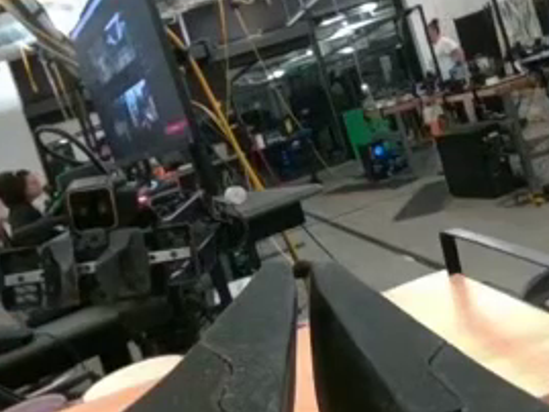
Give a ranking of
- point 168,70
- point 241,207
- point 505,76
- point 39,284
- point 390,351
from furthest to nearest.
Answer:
point 505,76
point 241,207
point 168,70
point 39,284
point 390,351

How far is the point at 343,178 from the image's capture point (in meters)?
5.231

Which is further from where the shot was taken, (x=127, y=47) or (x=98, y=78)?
(x=98, y=78)

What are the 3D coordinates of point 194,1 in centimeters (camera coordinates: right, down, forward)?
(-60.3, -154.3, 487.6)

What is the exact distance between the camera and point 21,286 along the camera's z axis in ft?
2.027

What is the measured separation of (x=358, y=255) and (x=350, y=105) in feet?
5.885

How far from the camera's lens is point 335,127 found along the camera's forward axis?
517.2 cm

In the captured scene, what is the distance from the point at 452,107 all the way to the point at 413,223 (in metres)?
1.092

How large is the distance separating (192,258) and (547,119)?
407.1cm

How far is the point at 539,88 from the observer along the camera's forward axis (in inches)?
160.05

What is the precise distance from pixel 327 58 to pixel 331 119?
47.2 cm

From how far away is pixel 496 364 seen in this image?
34.5cm

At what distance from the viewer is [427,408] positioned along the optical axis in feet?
0.208

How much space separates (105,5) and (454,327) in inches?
40.40

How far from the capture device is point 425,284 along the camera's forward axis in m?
0.499

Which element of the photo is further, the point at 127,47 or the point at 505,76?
the point at 505,76

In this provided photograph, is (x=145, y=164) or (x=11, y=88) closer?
(x=145, y=164)

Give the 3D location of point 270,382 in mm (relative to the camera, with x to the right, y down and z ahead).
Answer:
(-1, 18, 67)

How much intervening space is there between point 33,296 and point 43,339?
485 millimetres

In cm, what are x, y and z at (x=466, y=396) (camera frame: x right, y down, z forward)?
(1.8, 1.8, 6.5)

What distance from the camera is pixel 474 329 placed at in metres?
0.395

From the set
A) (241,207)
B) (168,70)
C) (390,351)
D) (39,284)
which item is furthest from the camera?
(241,207)

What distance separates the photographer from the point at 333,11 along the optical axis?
5.030 metres
